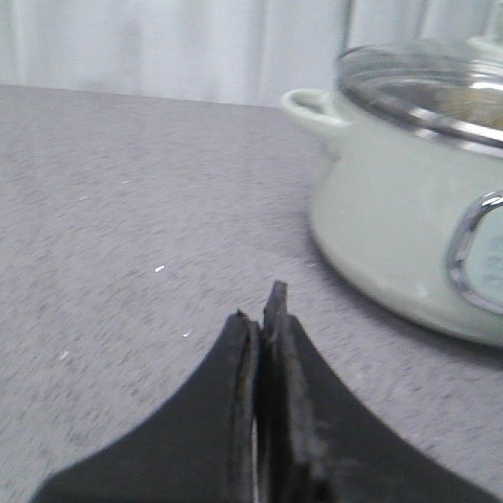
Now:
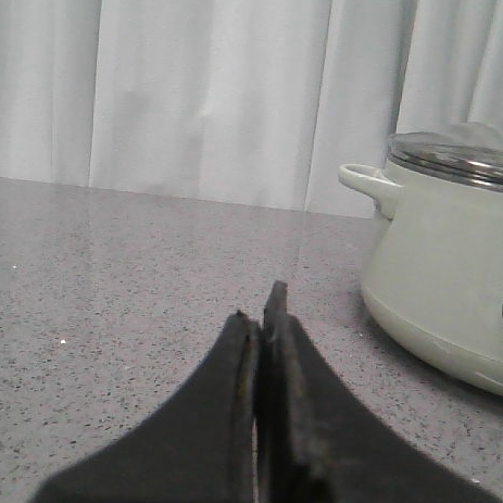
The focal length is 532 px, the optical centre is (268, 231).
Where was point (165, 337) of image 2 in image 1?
[112, 283]
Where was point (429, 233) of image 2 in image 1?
[377, 179]
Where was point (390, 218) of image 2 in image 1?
[336, 158]
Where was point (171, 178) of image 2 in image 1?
[111, 74]
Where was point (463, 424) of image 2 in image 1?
[403, 362]
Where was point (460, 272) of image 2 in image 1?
[405, 221]
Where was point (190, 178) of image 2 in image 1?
[133, 73]
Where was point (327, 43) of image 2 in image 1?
out of view
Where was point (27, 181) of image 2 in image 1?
out of view
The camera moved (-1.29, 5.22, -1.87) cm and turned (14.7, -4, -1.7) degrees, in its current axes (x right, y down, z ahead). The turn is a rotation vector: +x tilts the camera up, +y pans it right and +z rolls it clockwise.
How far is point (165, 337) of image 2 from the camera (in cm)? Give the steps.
In image 1: (112, 283)
Lens distortion: small
Without the rotation = (112, 283) rotated by (-14.7, 4, 1.7) degrees = (140, 421)
Shift in y = 421 - 337 = 84 px
Pixels from centre = 421 - 231 = 190 px
Depth = (focal length × move down - pixels from centre × move ahead) / shift = (532 × 5.22 - 190 × (-1.87)) / 84 = (2777.04 - (-355.3)) / 84 = 3132.34 / 84 = 37.3 cm
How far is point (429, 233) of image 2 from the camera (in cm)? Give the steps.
In image 1: (377, 179)
Lens distortion: small
Without the rotation = (377, 179) rotated by (-14.7, 4, 1.7) degrees = (417, 321)
Shift in y = 321 - 233 = 88 px
Pixels from centre = 321 - 231 = 90 px
Depth = (focal length × move down - pixels from centre × move ahead) / shift = (532 × 5.22 - 90 × (-1.87)) / 88 = (2777.04 - (-168.3)) / 88 = 2945.34 / 88 = 33.5 cm
